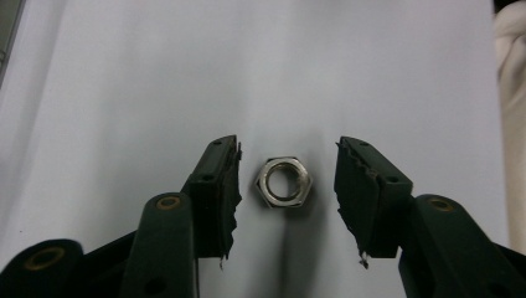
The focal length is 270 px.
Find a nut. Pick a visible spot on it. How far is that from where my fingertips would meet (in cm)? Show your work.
Where the fingertips would meet: pixel (286, 167), depth ≈ 11.4 cm
Nut: pixel (277, 164), depth ≈ 11.4 cm
Forward = object depth - fingertip depth = 11.4 - 11.4 = 0.0 cm
Right of the fingertips ≈ -0.4 cm
Down from the fingertips ≈ -0.1 cm
Total distance = √(forward² + right² + down²) = √(0.0² + (-0.4)² + (-0.1)²) = 0.4 cm
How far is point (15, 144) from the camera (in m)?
0.121
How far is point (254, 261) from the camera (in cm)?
11.5
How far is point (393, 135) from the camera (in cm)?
12.6
